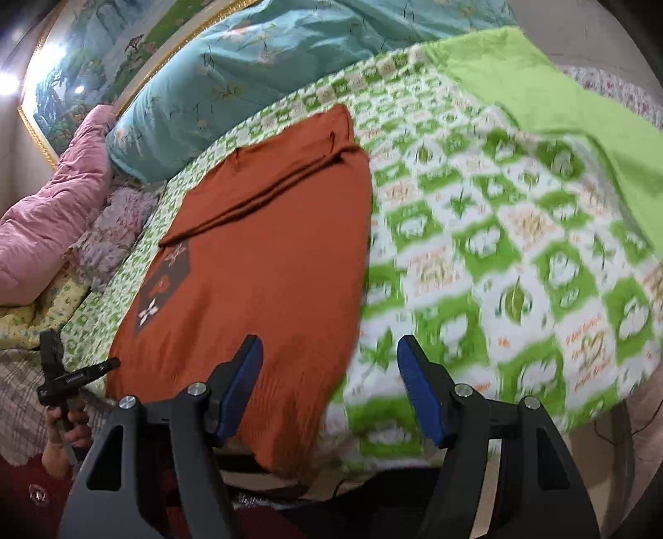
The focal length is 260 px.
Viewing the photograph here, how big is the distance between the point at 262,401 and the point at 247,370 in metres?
0.077

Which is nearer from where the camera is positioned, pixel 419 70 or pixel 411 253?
pixel 411 253

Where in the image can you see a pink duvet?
[49, 216]

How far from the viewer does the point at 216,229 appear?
400 mm

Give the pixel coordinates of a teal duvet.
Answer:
(269,66)

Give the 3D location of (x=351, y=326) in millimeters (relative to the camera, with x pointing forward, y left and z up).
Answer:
(159, -14, -33)

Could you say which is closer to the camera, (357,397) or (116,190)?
(357,397)

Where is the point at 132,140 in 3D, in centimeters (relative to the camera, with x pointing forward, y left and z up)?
(59.0, 66.9, 45.5)

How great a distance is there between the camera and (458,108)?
0.918 ft

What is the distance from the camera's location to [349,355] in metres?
0.150

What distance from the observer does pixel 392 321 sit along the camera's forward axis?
0.493ft

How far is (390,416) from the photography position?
0.398 ft

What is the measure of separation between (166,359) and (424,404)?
299mm

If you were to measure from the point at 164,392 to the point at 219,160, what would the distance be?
1.926 feet

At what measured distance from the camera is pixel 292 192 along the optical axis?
1.106 ft

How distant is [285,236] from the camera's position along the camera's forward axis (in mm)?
276

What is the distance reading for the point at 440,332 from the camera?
13.1 centimetres

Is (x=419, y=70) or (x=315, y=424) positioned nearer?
(x=315, y=424)

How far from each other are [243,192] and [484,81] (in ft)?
1.679
